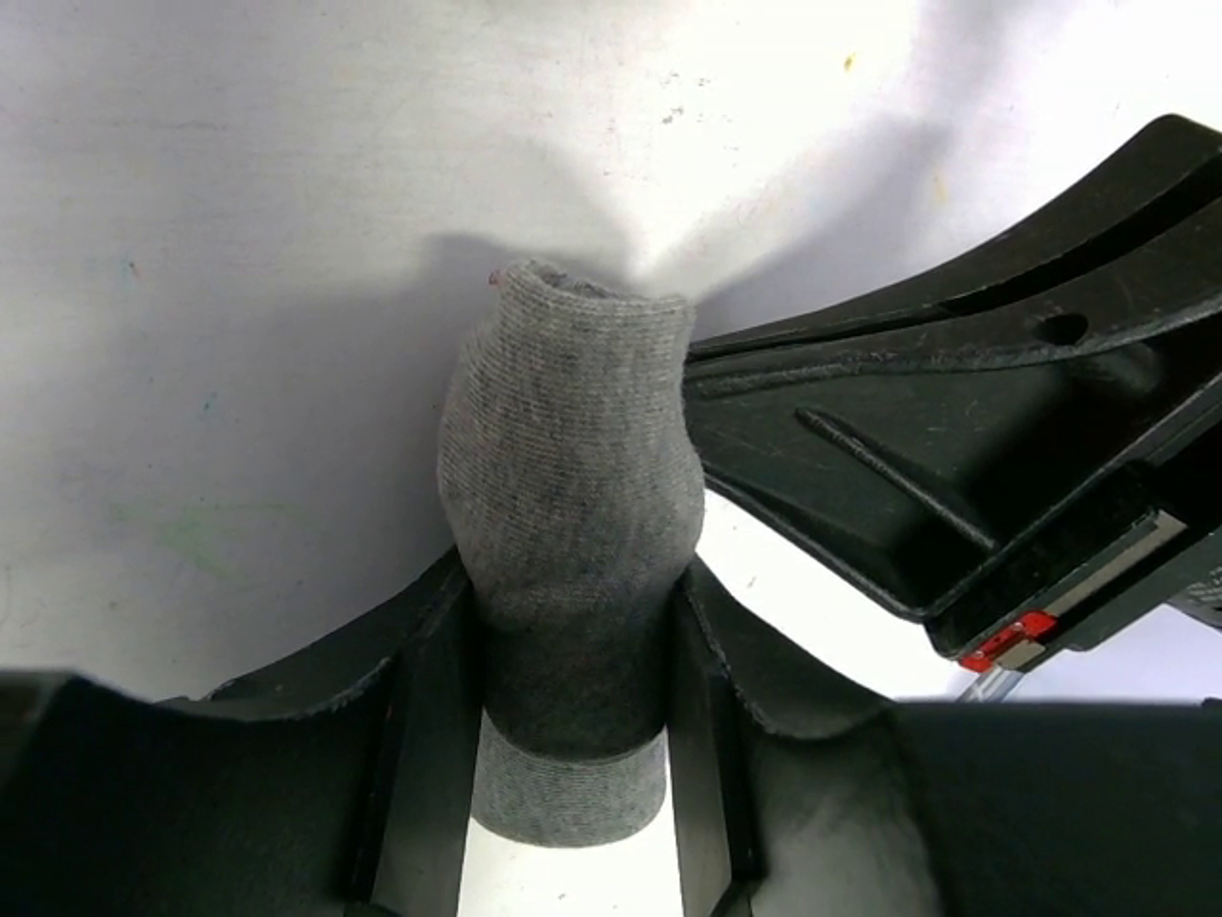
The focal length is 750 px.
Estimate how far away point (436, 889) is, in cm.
9.7
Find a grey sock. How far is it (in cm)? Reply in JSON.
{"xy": [569, 467], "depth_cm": 10.2}
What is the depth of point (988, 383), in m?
0.137
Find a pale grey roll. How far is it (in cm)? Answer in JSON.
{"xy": [537, 801], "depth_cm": 13.1}
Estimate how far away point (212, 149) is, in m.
0.094
